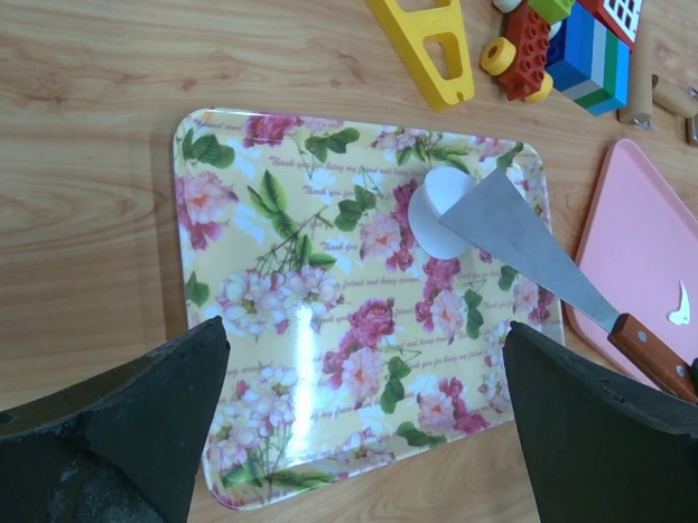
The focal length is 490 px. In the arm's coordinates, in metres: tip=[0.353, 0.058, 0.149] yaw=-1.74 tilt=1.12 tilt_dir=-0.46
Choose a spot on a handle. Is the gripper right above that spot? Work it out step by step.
Handle: pixel (649, 353)
Spot straight below the gripper: (235, 334)
Offset right in the image ~ 0.224 m
Offset up in the image ~ -0.008 m
Image right, in the arm's axes = (cos(yaw), sin(yaw)) = (cos(-1.74), sin(-1.74)) = (-0.168, -0.986)
Image up, in the arm's axes = (-sin(yaw), cos(yaw)) = (0.986, -0.168)
Move = offset right * image right + offset up * image up = 0.224 * (-0.168, -0.986) + (-0.008) * (0.986, -0.168) = (-0.046, -0.220) m
Target = tip + move = (0.353, 0.058) + (-0.046, -0.220) = (0.307, -0.162) m
Length of the move = sqrt((-0.046)**2 + (-0.220)**2) = 0.225 m
Lined up (within 0.02 m)? 0.225 >= 0.02, so no
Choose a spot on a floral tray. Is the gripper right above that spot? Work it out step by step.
Floral tray: pixel (365, 324)
Spot straight below the gripper: (235, 334)
Offset right in the image ~ 0.083 m
Offset up in the image ~ 0.008 m
Image right, in the arm's axes = (cos(yaw), sin(yaw)) = (cos(-1.74), sin(-1.74)) = (-0.168, -0.986)
Image up, in the arm's axes = (-sin(yaw), cos(yaw)) = (0.986, -0.168)
Move = offset right * image right + offset up * image up = 0.083 * (-0.168, -0.986) + 0.008 * (0.986, -0.168) = (-0.006, -0.083) m
Target = tip + move = (0.353, 0.058) + (-0.006, -0.083) = (0.347, -0.025) m
Length of the move = sqrt((-0.006)**2 + (-0.083)**2) = 0.083 m
Lined up (within 0.02 m)? 0.083 >= 0.02, so no
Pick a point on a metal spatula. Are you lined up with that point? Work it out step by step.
Metal spatula: pixel (491, 217)
Spot straight below the gripper: (235, 334)
Offset right in the image ~ 0.148 m
Offset up in the image ~ 0.077 m
Image right, in the arm's axes = (cos(yaw), sin(yaw)) = (cos(-1.74), sin(-1.74)) = (-0.168, -0.986)
Image up, in the arm's axes = (-sin(yaw), cos(yaw)) = (0.986, -0.168)
Move = offset right * image right + offset up * image up = 0.148 * (-0.168, -0.986) + 0.077 * (0.986, -0.168) = (0.051, -0.159) m
Target = tip + move = (0.353, 0.058) + (0.051, -0.159) = (0.404, -0.101) m
Length of the move = sqrt(0.051**2 + (-0.159)**2) = 0.167 m
Lined up (within 0.02 m)? 0.167 >= 0.02, so no
